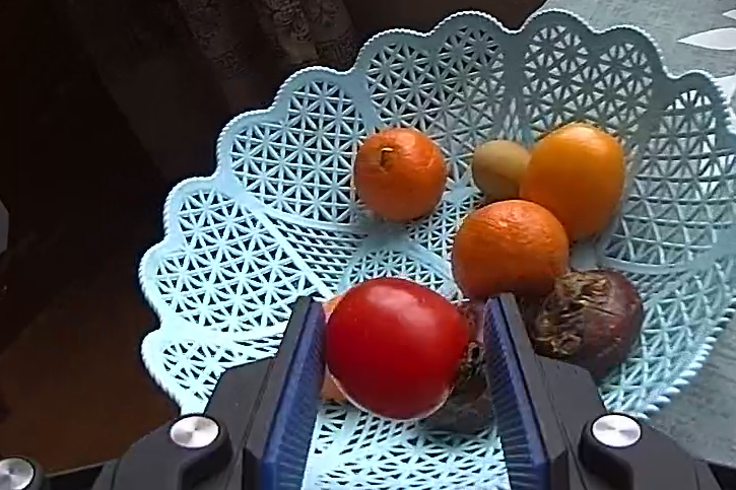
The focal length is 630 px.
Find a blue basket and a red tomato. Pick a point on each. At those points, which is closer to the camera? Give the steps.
Blue basket: at (260, 233), depth ≈ 26.3 cm
Red tomato: at (396, 343), depth ≈ 11.3 cm
Depths: 11.3 < 26.3
Answer: red tomato
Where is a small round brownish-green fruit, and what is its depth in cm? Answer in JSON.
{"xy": [503, 159], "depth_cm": 25.5}
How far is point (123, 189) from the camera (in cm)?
173.6
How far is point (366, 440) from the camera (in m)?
0.184
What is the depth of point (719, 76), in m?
0.267
